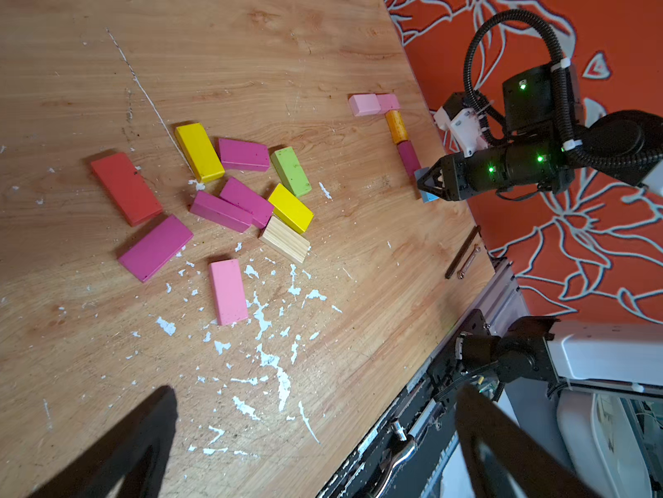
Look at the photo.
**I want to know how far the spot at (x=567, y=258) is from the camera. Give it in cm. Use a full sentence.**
The spot at (x=567, y=258) has a depth from the camera of 62.9 centimetres.

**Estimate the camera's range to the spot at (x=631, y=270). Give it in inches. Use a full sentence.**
The camera is separated from the spot at (x=631, y=270) by 22.3 inches.

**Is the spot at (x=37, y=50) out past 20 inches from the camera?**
Nope

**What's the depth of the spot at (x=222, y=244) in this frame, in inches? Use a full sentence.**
The estimated depth of the spot at (x=222, y=244) from the camera is 11.7 inches.

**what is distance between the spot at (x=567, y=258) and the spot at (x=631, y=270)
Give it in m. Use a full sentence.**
The distance from the spot at (x=567, y=258) to the spot at (x=631, y=270) is 0.093 metres.

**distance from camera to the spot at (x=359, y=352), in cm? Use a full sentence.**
The spot at (x=359, y=352) sits 38.1 centimetres from the camera.

